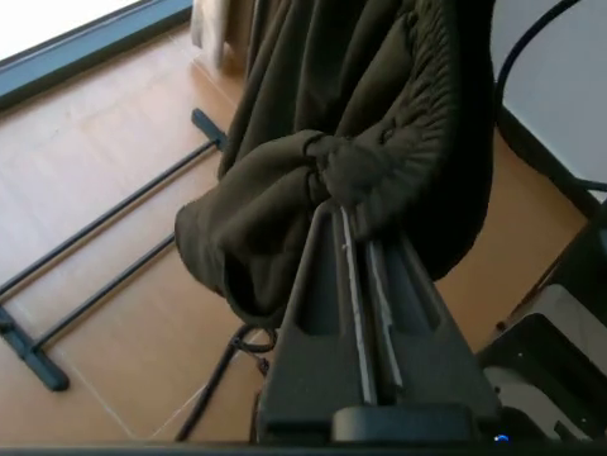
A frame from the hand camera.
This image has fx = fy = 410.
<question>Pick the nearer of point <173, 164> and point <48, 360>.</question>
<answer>point <48, 360></answer>
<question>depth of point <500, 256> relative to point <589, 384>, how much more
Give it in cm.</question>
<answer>100.3cm</answer>
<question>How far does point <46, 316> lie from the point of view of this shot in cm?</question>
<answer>107.1cm</answer>
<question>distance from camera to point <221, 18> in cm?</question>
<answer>116.4cm</answer>
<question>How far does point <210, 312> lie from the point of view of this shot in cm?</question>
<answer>114.8cm</answer>
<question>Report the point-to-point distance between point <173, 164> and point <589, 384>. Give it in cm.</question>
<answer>117.2cm</answer>
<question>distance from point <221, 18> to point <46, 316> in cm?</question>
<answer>92.6cm</answer>
